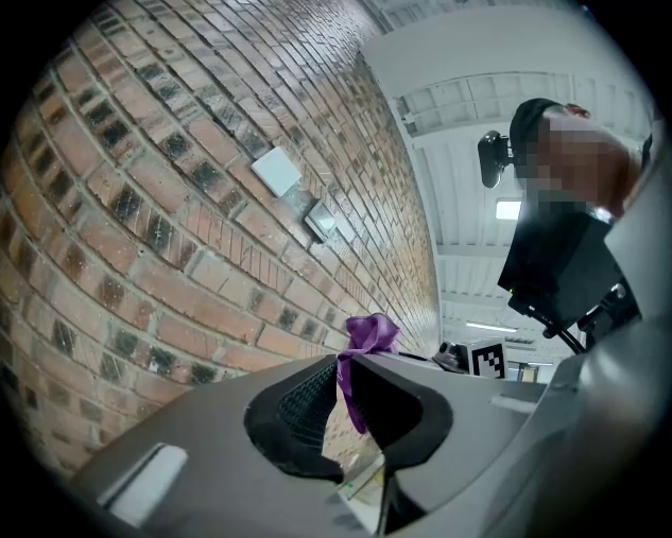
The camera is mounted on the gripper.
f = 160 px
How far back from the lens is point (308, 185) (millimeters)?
376 mm.
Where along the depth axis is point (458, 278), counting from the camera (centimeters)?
218.6 cm.
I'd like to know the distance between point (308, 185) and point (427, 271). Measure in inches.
57.3 in.
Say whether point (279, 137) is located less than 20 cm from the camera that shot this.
No.
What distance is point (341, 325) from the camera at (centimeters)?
50.6 cm.
